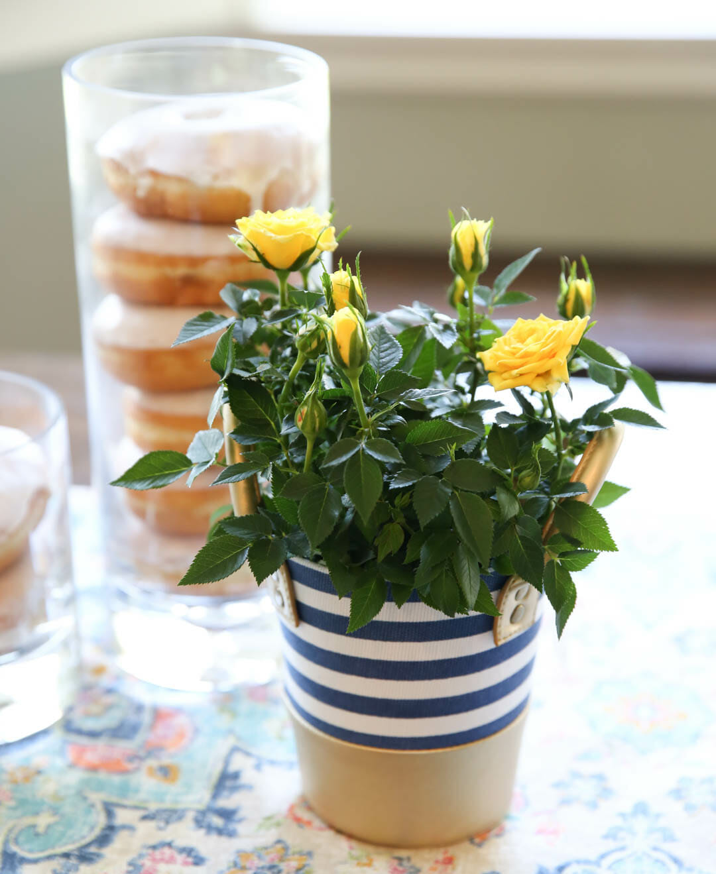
distance from camera to the glazed donut near 211,158? Answer in inches. Answer: Approx. 26.0 inches
Depth of the tall glass cylinder vase near 159,278 from the viewer? Answer in inches. Answer: Approx. 26.3 inches
From this vantage point, how far off is the navy and white striped pot near 403,713? Answer in inches. Answer: Approx. 22.8 inches
From where the camera stands, is the green foliage or point 101,321 closer? Answer: The green foliage
how far point 547,566 from the green foliage near 398,454
Answer in inches. Answer: Approx. 3.0 inches
Is the potted rose plant in excess of 37 inches from the lens? Answer: No
What's the as-the-crow-flies distance from the potted rose plant near 404,511 to the glazed donut near 211,158? Answer in inches. Answer: Approx. 8.0 inches
From this vantage point, how far off is point 307,743? Answer in inches. Answer: Approx. 24.0 inches
